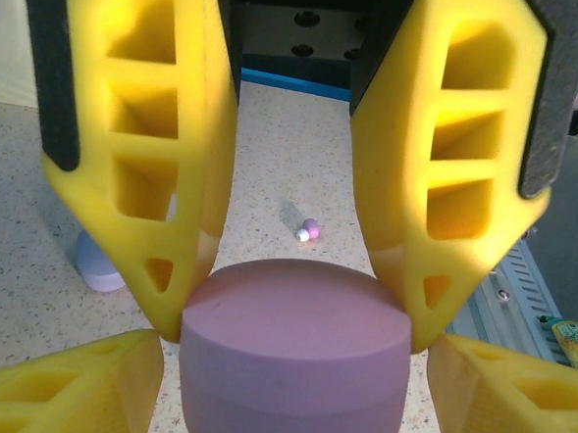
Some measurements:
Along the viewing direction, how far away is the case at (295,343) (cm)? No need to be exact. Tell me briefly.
From the viewpoint of this photo, the case at (295,343) is 5 cm away.
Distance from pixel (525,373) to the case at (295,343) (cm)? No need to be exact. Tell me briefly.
The distance of the case at (295,343) from pixel (525,373) is about 5 cm.
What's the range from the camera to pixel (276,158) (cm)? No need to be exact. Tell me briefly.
Pixel (276,158) has a depth from the camera of 47 cm.
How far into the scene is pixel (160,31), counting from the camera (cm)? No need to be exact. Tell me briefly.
From the viewpoint of this photo, pixel (160,31) is 6 cm away.
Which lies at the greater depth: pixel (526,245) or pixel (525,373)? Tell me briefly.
Comparing pixel (525,373) and pixel (526,245), the more distant object is pixel (526,245).
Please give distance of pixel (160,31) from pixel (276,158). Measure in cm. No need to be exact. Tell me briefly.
A string stretched from pixel (160,31) to pixel (276,158) would measure 41 cm.
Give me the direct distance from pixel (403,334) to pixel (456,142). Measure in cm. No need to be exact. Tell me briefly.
Pixel (456,142) lies at a distance from pixel (403,334) of about 4 cm.
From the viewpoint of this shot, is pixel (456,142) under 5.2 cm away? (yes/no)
No.
